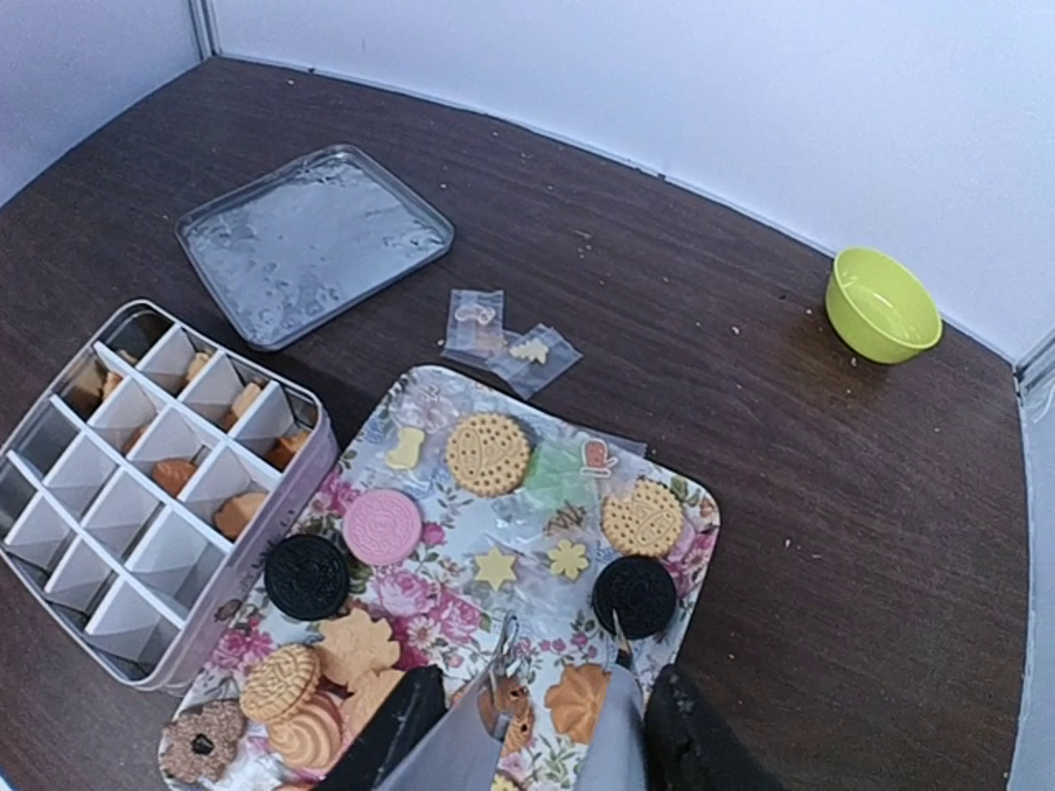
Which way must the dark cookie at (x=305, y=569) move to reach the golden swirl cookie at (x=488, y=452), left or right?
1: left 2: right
2
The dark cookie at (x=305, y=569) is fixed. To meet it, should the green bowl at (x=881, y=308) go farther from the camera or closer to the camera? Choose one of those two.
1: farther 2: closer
2
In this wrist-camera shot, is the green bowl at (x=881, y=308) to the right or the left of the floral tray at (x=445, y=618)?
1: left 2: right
2
